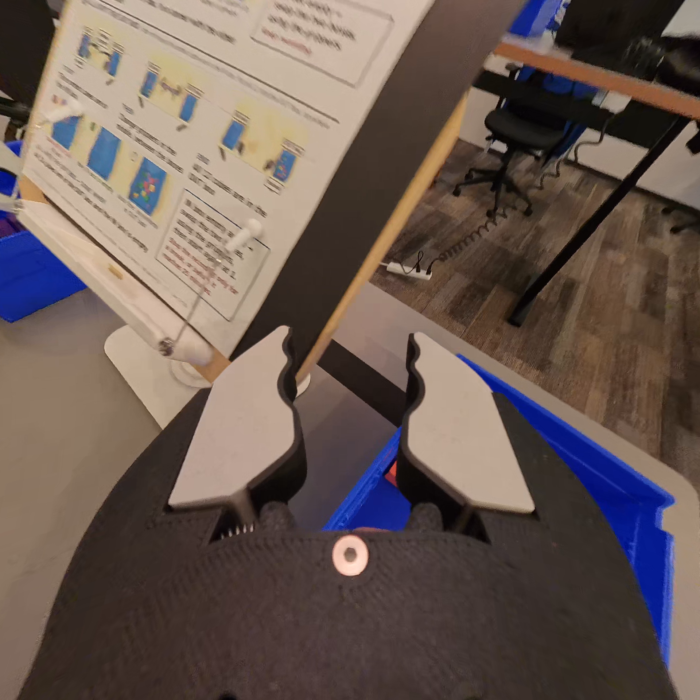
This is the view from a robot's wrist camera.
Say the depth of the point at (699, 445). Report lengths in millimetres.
The distance between the lens and the point at (699, 445) is 1383 mm.
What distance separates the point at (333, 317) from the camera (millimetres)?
The camera sees the point at (333, 317) at a depth of 165 mm.
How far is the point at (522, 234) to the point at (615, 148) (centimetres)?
As the crow flies, the point at (522, 234) to the point at (615, 148) is 198.6 cm.
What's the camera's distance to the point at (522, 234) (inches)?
In this image, the depth of the point at (522, 234) is roughly 90.1 in.
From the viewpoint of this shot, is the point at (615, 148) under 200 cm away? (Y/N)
N
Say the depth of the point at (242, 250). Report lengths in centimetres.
The distance between the lens and the point at (242, 250) is 18.3 cm.
